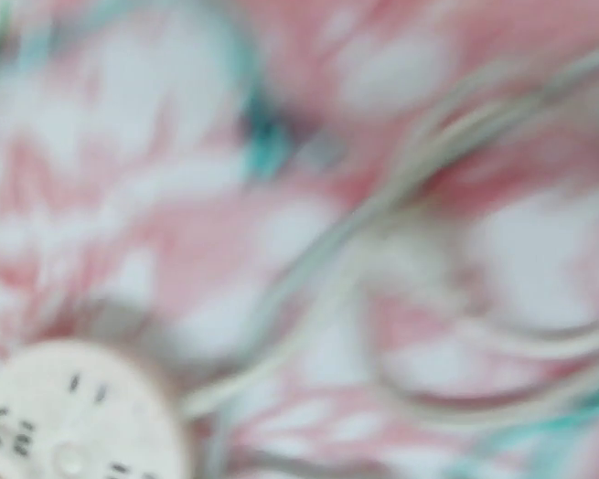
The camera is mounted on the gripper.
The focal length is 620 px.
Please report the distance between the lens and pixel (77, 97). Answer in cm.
Somewhere near 28.1 cm.
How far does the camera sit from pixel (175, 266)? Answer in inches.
Around 10.3 in.
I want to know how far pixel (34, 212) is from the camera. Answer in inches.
10.8 in, roughly.
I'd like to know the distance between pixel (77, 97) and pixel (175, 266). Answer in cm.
It's about 10.0 cm.
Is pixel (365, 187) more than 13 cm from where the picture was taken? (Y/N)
Y.
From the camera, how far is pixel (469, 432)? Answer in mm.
236 mm.
